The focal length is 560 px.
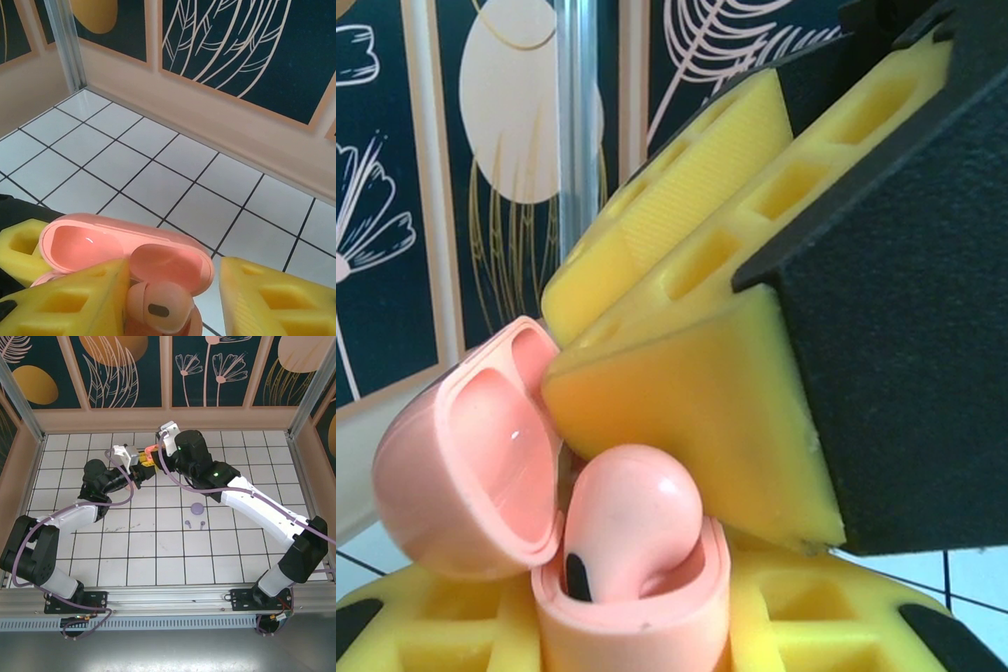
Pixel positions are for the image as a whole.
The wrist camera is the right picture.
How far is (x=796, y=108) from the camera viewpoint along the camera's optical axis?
10.7 cm

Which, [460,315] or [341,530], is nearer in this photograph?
[341,530]

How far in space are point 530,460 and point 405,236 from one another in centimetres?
55.2

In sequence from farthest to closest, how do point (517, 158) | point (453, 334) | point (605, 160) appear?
1. point (605, 160)
2. point (517, 158)
3. point (453, 334)

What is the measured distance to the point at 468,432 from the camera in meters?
0.062

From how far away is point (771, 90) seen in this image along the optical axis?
10.6 cm

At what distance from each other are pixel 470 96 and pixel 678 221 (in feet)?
1.935

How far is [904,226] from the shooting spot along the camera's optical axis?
4.9cm

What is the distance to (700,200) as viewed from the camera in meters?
0.107

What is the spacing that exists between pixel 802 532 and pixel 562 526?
0.027 m

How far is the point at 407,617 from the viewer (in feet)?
0.192

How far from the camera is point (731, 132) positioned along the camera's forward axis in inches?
4.17

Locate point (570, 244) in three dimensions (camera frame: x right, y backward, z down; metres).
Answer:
(-0.149, -0.805, -0.134)

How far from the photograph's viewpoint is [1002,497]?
0.063 meters

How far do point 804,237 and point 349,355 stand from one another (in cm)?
55.5

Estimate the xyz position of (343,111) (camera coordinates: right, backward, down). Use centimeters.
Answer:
(-28.6, -46.3, -19.6)

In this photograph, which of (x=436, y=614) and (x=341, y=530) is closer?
(x=436, y=614)

